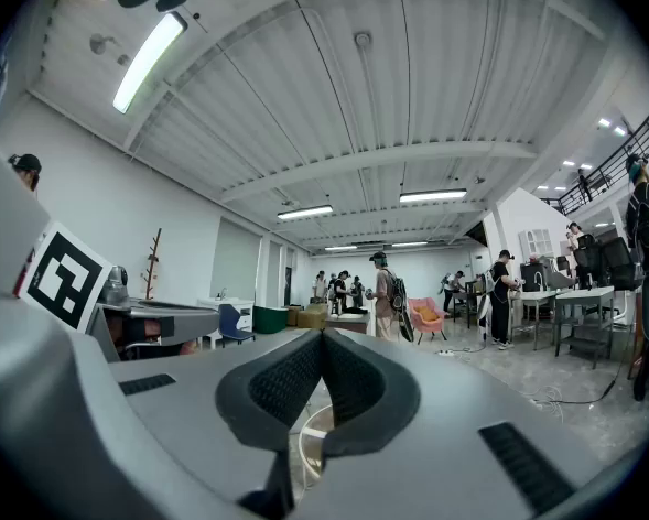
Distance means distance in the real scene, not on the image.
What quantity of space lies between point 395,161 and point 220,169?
2.589 meters

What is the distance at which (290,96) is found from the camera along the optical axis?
116.6 cm

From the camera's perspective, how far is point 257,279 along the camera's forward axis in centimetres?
428.8

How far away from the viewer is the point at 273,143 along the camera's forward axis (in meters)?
1.790

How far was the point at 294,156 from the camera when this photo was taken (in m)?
2.053

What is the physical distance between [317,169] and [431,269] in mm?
4635

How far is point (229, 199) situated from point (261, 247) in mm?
1838

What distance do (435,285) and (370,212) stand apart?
3.252m

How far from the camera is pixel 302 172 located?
2.189 m

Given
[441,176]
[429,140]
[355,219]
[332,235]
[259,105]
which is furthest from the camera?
[332,235]

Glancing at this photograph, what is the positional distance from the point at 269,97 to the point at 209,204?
2435 mm

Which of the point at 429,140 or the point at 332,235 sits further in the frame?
the point at 332,235

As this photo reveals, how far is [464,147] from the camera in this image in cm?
144.0

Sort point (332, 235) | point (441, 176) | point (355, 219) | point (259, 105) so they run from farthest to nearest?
point (332, 235), point (355, 219), point (441, 176), point (259, 105)

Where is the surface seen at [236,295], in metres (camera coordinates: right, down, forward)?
(-2.043, 0.855, 3.593)

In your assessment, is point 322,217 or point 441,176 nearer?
point 441,176

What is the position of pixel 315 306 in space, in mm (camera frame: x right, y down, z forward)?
(-251, 1350, 4722)

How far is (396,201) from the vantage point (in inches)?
125.07

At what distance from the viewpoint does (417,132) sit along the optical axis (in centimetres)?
151.8

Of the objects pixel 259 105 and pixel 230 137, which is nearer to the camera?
pixel 259 105

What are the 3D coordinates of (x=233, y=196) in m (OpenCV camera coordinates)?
(-1.671, -1.137, 2.677)

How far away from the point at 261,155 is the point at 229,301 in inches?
102.38

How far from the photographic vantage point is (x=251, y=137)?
164.8 centimetres
